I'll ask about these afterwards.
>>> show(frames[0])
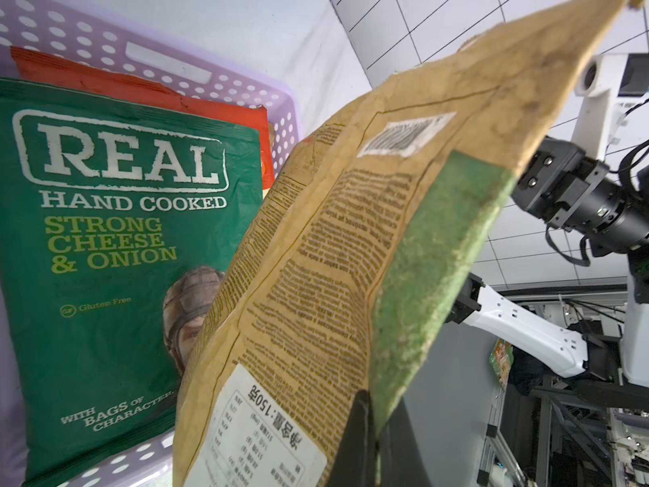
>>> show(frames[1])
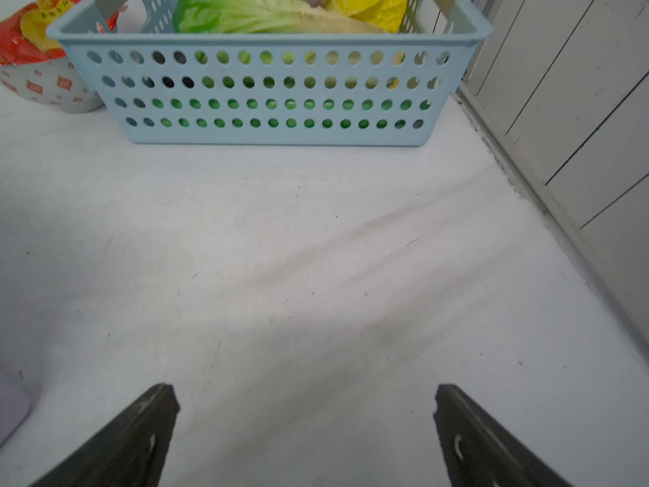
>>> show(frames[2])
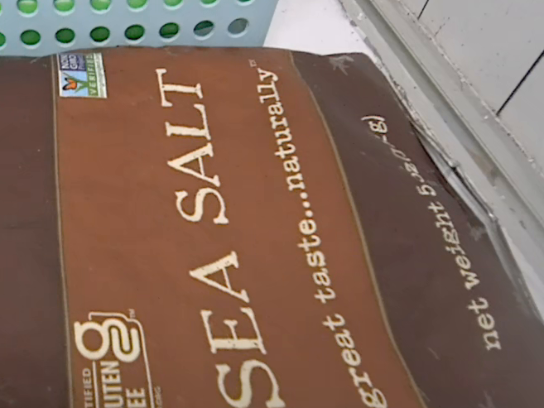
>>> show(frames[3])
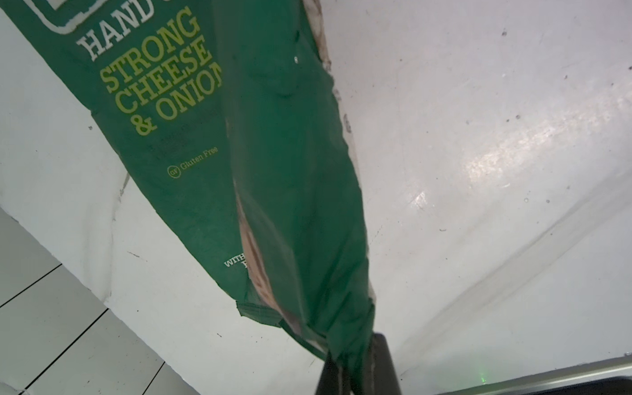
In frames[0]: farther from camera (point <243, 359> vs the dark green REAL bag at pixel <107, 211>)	the dark green REAL bag at pixel <107, 211>
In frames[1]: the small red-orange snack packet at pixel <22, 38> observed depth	0.220m
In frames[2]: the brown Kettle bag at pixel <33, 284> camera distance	0.149m
